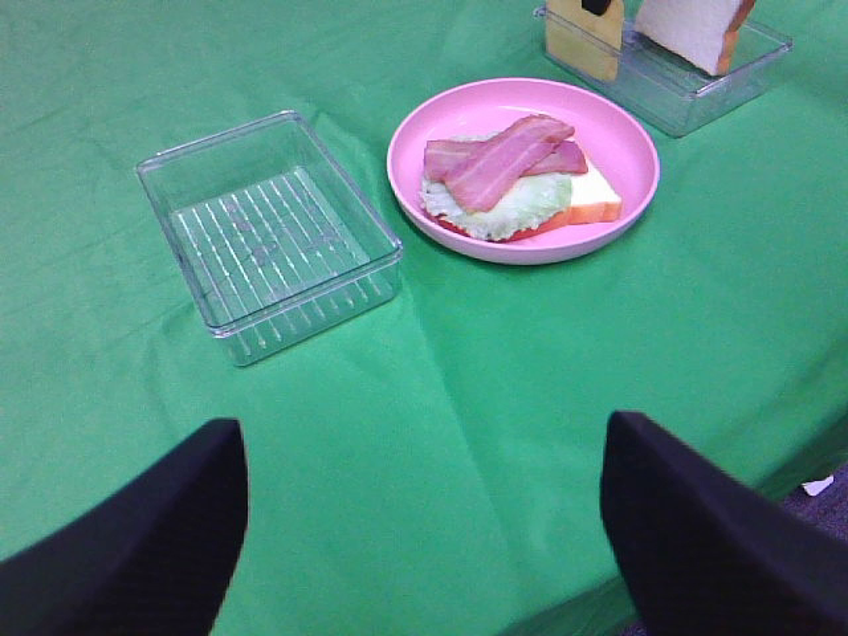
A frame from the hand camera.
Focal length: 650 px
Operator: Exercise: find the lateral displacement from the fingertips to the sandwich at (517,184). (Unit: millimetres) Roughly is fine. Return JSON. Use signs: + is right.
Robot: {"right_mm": 79}
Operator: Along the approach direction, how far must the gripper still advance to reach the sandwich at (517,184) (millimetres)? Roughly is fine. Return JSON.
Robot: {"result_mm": 390}
